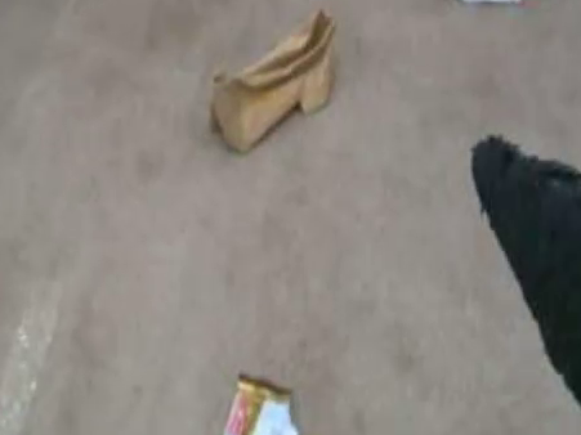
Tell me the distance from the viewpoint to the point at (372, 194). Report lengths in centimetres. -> From the lens, the point at (372, 194) is about 68.6 centimetres away.
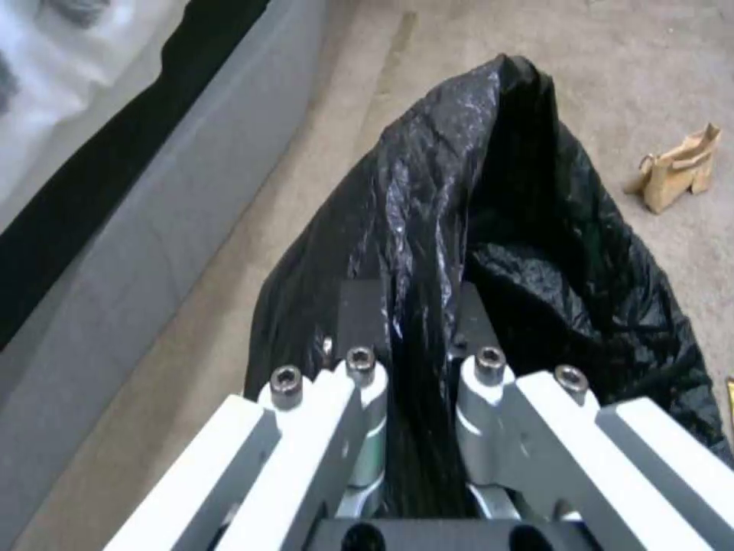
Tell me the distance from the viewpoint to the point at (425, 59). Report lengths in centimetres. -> From the lens, the point at (425, 59) is about 91.5 centimetres away.
